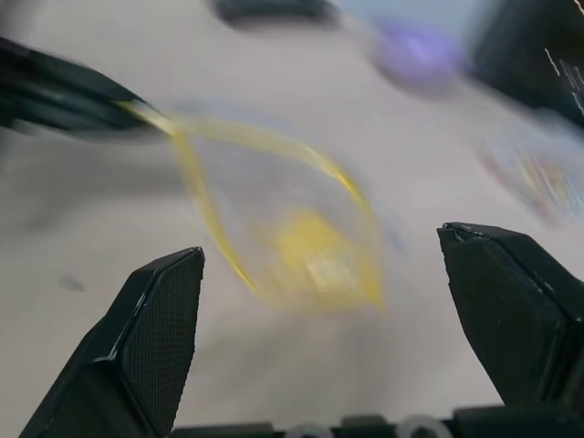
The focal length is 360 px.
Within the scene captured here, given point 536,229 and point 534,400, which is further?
point 536,229

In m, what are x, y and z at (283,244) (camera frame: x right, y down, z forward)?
(-0.005, 0.021, 0.275)

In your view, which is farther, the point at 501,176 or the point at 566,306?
the point at 501,176

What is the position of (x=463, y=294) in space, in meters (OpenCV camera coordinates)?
(0.043, 0.019, 0.088)

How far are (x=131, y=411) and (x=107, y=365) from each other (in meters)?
0.01

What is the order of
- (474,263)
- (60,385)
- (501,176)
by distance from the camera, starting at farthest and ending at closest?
(501,176)
(474,263)
(60,385)

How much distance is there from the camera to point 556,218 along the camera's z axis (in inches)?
15.30

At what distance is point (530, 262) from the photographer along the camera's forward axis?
6.8 centimetres

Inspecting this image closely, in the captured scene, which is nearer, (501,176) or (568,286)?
(568,286)

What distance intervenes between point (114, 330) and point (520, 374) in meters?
0.07

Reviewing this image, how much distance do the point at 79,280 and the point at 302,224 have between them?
0.16m

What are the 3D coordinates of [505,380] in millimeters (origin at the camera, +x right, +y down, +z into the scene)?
(43, 33, 71)

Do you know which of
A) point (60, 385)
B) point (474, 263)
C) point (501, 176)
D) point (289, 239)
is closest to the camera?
point (60, 385)

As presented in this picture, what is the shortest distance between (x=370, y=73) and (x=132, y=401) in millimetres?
603

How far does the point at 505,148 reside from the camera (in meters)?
0.48

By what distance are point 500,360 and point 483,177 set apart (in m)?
0.40

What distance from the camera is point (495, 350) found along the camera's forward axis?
2.89 inches

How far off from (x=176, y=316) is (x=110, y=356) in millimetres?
24

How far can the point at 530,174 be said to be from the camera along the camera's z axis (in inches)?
17.49

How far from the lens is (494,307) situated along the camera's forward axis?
73mm

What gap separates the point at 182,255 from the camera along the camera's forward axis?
9.2cm

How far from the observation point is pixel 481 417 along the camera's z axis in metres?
0.05

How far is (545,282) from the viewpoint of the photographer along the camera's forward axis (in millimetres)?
63
